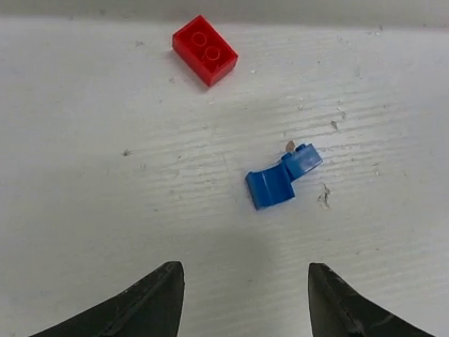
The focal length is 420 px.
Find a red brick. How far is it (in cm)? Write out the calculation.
Location: (205, 49)
Edge pixels: (183, 27), (225, 75)
Apparent size = sqrt((225 - 183)^2 + (75 - 27)^2) = 64 px
Actual size ≈ 2.6 cm
Depth = focal length * actual size / apparent size = 420 * 2.6 / 64 = 17.1 cm
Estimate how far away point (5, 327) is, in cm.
15.5
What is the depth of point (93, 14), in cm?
17.5
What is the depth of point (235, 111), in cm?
18.4
